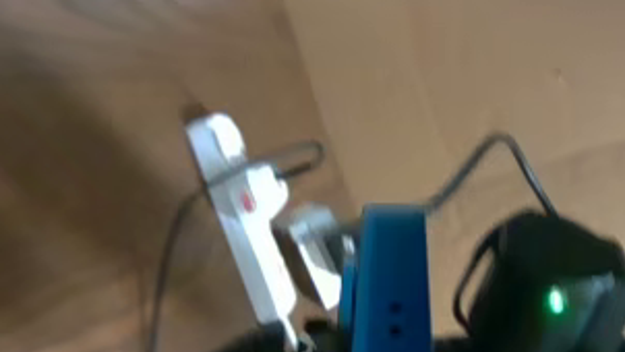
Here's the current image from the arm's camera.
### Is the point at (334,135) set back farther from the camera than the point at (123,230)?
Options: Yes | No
Yes

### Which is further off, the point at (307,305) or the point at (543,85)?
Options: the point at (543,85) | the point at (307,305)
the point at (543,85)

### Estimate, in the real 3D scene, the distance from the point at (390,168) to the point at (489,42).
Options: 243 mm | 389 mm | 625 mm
243 mm

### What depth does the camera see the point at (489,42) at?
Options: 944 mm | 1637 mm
944 mm

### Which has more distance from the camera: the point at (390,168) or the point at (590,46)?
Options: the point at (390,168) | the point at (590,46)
the point at (390,168)

